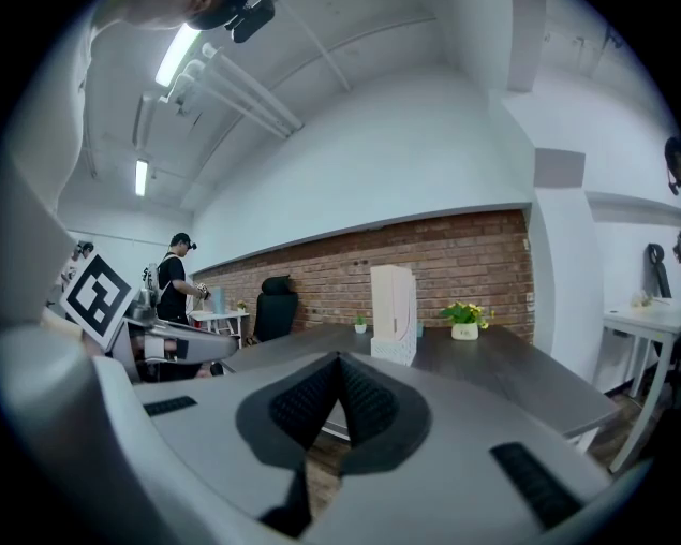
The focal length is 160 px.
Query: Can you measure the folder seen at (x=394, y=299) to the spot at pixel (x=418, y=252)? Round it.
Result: Around 68 centimetres.
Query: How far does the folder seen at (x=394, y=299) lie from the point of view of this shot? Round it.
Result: Maybe 40 centimetres.
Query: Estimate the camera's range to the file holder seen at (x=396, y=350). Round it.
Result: I'd estimate 39 centimetres.
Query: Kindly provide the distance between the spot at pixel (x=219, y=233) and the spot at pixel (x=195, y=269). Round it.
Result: ~141 centimetres
